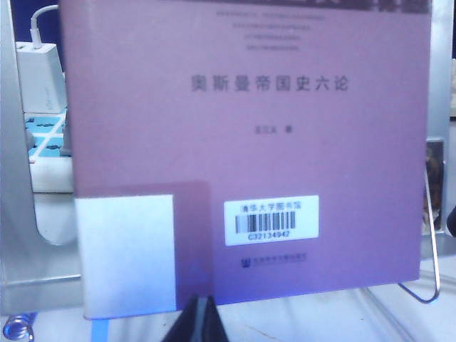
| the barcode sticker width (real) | 1.9 cm |
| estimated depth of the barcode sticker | 13.6 cm |
